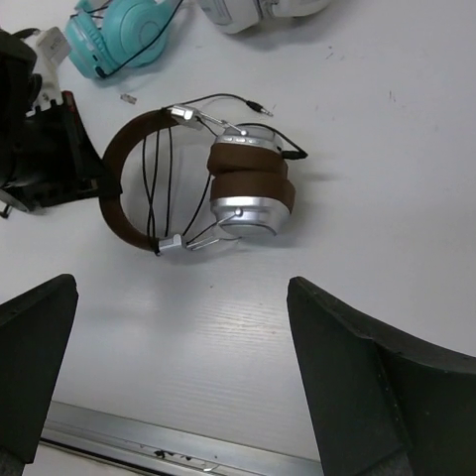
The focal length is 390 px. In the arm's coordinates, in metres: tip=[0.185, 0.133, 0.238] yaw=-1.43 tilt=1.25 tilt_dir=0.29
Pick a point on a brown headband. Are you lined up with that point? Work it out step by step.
Brown headband: at (154, 121)
Spot straight below the gripper: (295, 338)
Offset right in the picture ≈ -0.121 m
Offset up in the picture ≈ 0.226 m
Picture right, in the arm's axes = (cos(yaw), sin(yaw)) = (cos(-1.43), sin(-1.43)) = (0.140, -0.990)
Picture up, in the arm's axes = (-sin(yaw), cos(yaw)) = (0.990, 0.140)
Move = offset right * picture right + offset up * picture up = -0.121 * (0.140, -0.990) + 0.226 * (0.990, 0.140) = (0.207, 0.151) m
Target = tip + move = (0.185, 0.133) + (0.207, 0.151) = (0.392, 0.284) m
Length of the move = sqrt(0.207^2 + 0.151^2) = 0.256 m
Lined up (within 0.02 m)? 0.256 >= 0.02, so no
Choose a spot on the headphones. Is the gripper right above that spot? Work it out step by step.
Headphones: at (253, 192)
Spot straight below the gripper: (295, 338)
Offset right in the picture ≈ -0.012 m
Offset up in the picture ≈ 0.113 m
Picture right, in the arm's axes = (cos(yaw), sin(yaw)) = (cos(-1.43), sin(-1.43)) = (0.140, -0.990)
Picture up, in the arm's axes = (-sin(yaw), cos(yaw)) = (0.990, 0.140)
Move = offset right * picture right + offset up * picture up = -0.012 * (0.140, -0.990) + 0.113 * (0.990, 0.140) = (0.110, 0.028) m
Target = tip + move = (0.185, 0.133) + (0.110, 0.028) = (0.295, 0.161) m
Length of the move = sqrt(0.110^2 + 0.028^2) = 0.114 m
Lined up (within 0.02 m)? 0.114 >= 0.02, so no
